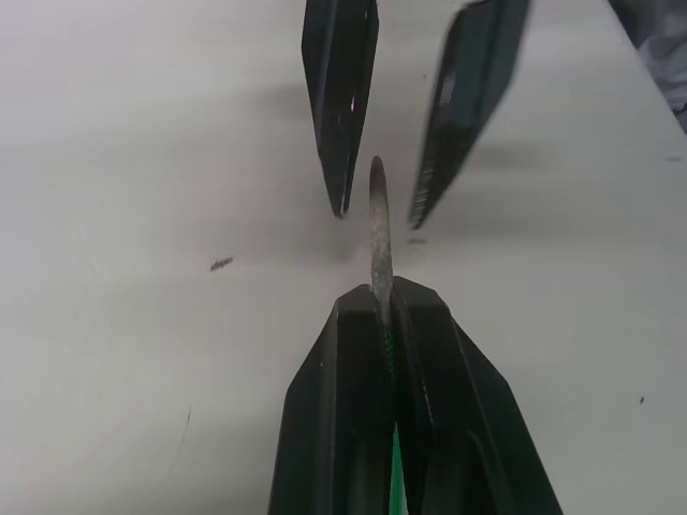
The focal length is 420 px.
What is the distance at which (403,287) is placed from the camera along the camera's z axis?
0.09 m

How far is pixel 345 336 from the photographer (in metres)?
0.07

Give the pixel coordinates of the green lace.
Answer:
[396,483]

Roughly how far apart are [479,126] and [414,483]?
7.8 centimetres

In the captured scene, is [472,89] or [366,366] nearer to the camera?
[366,366]

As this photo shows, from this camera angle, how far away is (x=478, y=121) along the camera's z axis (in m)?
0.10

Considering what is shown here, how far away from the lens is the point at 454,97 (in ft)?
0.32

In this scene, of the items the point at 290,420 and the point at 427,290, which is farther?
the point at 427,290

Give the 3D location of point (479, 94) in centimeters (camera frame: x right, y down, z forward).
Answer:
(3.1, -3.7, 9.6)

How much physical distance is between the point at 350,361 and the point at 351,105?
6.8 cm

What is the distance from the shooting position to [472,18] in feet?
0.31

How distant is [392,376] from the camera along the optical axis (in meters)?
0.08

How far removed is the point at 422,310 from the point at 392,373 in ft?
0.04

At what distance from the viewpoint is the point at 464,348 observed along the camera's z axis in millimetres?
69

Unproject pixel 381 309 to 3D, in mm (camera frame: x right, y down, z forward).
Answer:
(8, 11, 86)

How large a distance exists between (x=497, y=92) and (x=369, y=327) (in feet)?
0.22

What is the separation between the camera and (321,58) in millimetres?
104

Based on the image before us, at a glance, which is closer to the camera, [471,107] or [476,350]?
[476,350]
